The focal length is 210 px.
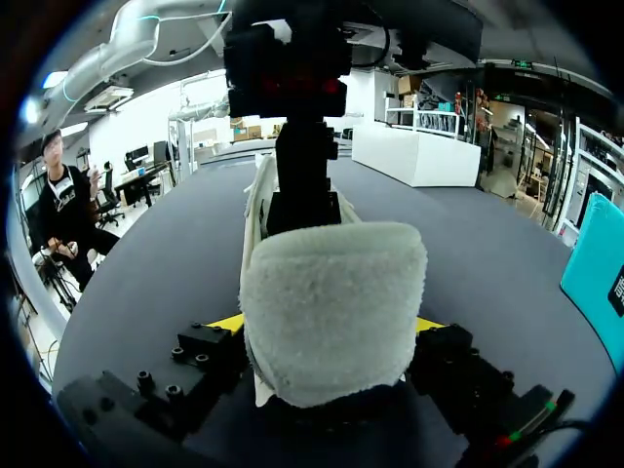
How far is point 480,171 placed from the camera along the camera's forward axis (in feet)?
9.166

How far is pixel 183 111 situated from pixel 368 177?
5.706 ft

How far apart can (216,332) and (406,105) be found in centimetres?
508.1

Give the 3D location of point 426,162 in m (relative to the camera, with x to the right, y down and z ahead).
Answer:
(0.249, -0.193, 0.440)

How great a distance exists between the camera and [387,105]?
404.4 centimetres

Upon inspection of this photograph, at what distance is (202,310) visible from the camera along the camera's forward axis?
0.153 metres

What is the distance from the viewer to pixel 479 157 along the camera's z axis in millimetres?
488

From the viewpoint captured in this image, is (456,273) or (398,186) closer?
(456,273)

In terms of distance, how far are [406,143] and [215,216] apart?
45.8cm

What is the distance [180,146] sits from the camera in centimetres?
145.5

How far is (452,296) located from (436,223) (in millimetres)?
166

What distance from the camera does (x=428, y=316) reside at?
15.1 centimetres

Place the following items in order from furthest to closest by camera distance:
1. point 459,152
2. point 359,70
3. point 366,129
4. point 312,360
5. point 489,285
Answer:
point 359,70
point 366,129
point 459,152
point 489,285
point 312,360

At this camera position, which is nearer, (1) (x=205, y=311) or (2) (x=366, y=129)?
(1) (x=205, y=311)

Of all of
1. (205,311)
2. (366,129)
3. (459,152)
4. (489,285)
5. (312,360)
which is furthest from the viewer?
(366,129)

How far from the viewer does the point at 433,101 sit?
266.5 centimetres

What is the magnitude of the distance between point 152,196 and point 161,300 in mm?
4537

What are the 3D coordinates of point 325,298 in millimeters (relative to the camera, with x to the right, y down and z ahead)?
(0, 15, 50)

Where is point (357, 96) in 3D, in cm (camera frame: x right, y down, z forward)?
(72.2, -336.0, 389.3)

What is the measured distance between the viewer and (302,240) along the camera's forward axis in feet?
0.175

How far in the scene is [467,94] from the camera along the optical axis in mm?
1990

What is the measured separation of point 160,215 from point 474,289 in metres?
0.559
